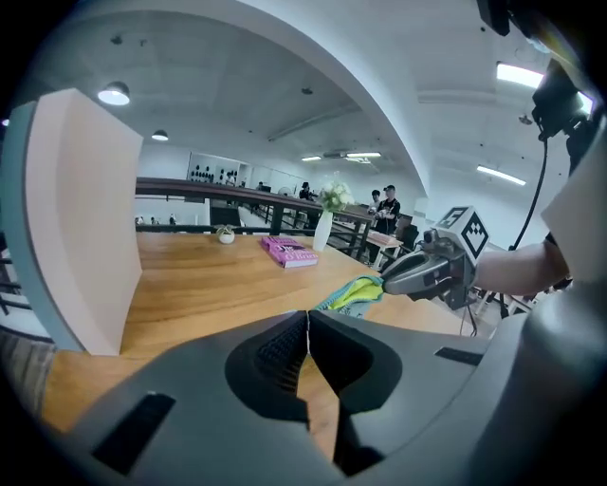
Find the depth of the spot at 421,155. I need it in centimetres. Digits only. 210
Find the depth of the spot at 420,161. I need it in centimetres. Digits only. 215
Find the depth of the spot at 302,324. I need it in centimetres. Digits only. 10
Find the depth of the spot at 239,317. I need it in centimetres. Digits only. 24
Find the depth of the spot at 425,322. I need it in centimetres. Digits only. 33
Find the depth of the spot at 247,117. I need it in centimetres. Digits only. 328
